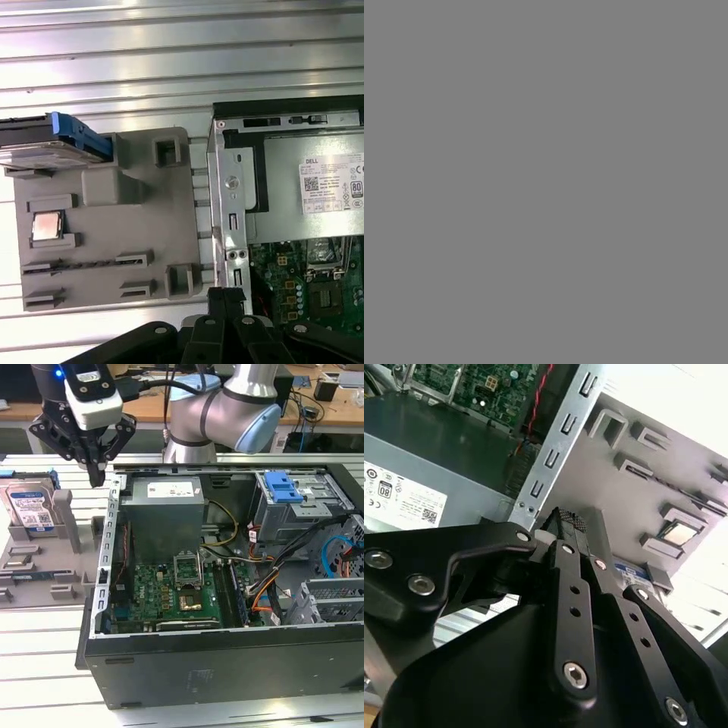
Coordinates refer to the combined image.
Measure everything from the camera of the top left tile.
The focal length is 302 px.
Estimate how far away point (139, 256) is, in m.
0.34
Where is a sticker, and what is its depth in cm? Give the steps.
Position in the image: (350, 181)
Edge pixels: (349, 154), (353, 209)
Size in the image = sqrt((353 - 349)^2 + (209 - 154)^2) = 55 px
Real size: about 4.1 cm
Depth = focal length * real size / size in the image = 302 * 4.1 / 55 = 22.5 cm
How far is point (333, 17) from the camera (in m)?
0.39
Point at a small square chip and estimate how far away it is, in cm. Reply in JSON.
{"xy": [45, 226], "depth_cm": 35.5}
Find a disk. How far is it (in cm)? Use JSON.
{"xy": [36, 148], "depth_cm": 23.1}
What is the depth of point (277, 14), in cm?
38.9
